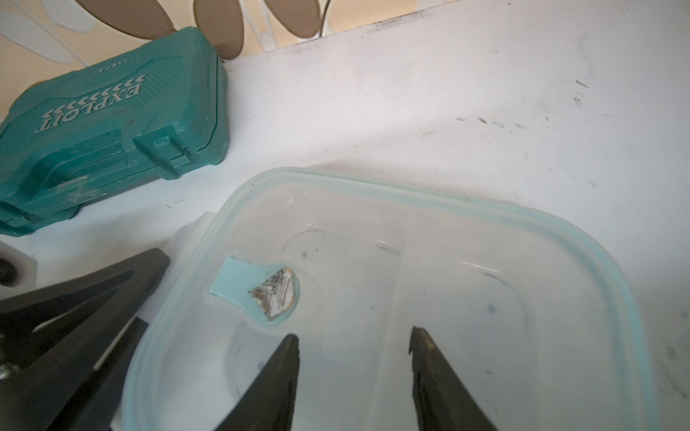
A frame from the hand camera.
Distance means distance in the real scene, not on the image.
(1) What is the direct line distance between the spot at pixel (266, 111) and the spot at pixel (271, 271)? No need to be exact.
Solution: 20cm
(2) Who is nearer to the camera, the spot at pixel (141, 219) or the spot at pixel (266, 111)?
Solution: The spot at pixel (141, 219)
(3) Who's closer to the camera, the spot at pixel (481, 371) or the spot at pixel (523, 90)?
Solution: The spot at pixel (481, 371)
